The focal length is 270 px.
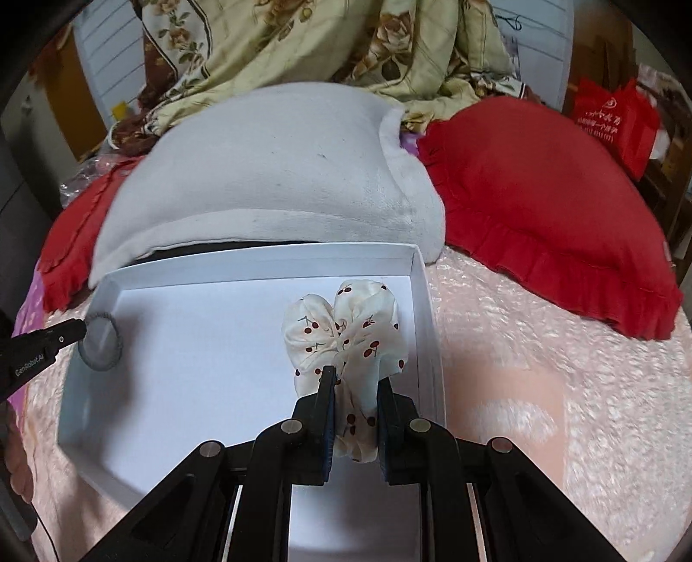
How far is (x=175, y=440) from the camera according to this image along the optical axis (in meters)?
0.15

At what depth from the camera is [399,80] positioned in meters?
0.49

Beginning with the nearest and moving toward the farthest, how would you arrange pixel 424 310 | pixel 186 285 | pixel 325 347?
pixel 325 347
pixel 424 310
pixel 186 285

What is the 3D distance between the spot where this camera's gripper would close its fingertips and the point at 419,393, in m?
0.05

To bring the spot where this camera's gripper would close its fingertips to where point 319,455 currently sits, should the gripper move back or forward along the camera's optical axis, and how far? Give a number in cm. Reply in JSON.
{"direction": "back", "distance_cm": 6.1}

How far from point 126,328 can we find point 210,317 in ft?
0.39

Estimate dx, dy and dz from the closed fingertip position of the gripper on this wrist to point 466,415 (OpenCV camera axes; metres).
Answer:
(0.073, 0.031, 0.016)

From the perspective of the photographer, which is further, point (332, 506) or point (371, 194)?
point (371, 194)

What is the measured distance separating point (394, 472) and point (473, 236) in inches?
7.92

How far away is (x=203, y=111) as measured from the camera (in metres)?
0.22

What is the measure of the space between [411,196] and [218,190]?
0.469 ft

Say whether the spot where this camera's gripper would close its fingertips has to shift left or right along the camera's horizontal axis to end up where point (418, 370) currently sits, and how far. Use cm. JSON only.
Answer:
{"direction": "right", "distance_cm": 4.3}

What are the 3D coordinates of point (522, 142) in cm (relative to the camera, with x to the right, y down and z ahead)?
(17.5, -16.5, 18.8)

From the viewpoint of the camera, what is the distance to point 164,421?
157mm

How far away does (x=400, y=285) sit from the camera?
0.643ft

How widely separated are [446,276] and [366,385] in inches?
5.13

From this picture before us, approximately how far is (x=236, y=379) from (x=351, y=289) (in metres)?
0.11

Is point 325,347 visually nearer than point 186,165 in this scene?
Yes

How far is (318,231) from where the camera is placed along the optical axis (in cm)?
17.9

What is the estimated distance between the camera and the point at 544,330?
16.7cm

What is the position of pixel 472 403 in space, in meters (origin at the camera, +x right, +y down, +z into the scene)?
(0.079, 0.062, 0.149)

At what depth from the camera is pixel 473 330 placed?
0.17 meters

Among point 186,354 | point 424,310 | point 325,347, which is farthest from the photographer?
point 186,354

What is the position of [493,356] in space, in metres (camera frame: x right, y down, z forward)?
(0.101, 0.034, 0.164)

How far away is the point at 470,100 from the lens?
1.567 feet

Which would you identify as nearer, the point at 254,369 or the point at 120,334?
the point at 254,369

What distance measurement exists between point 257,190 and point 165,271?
0.13m
